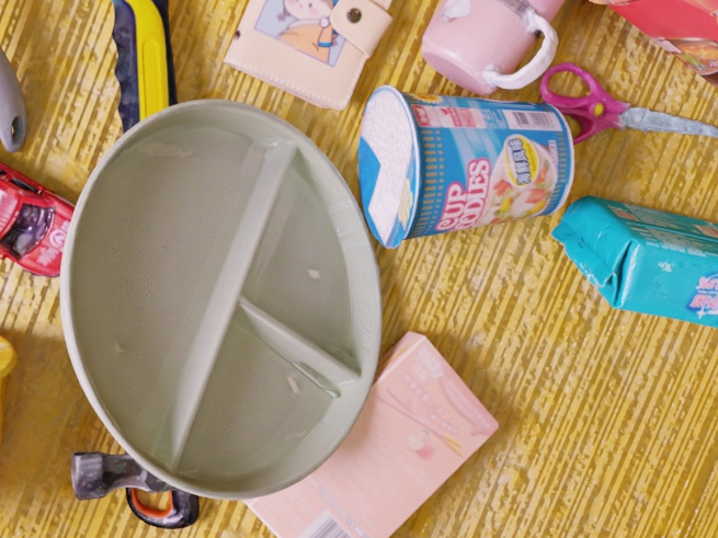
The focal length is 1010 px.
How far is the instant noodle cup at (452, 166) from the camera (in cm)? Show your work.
Opposite edges: (358, 166), (574, 166)
Actual size ≈ 13.3 cm
Apparent size = 574 - 358 = 216 px
Distance = focal length * actual size / apparent size = 1010 * 13.3 / 216 = 62.2 cm
